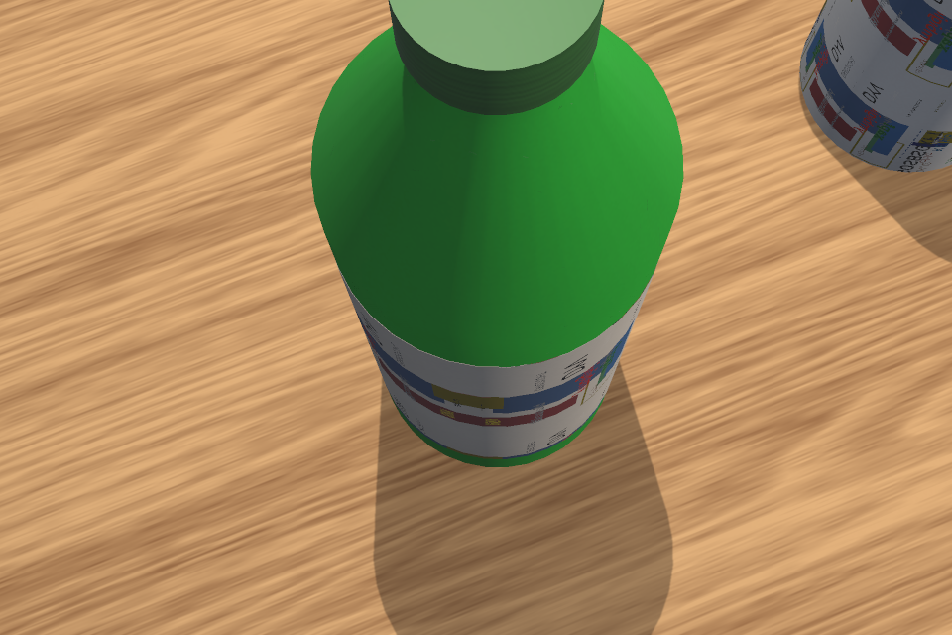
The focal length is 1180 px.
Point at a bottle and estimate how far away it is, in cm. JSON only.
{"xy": [497, 214], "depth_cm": 18.7}
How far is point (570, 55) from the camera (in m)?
0.158
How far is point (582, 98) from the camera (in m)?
0.180
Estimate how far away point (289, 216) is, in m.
0.368
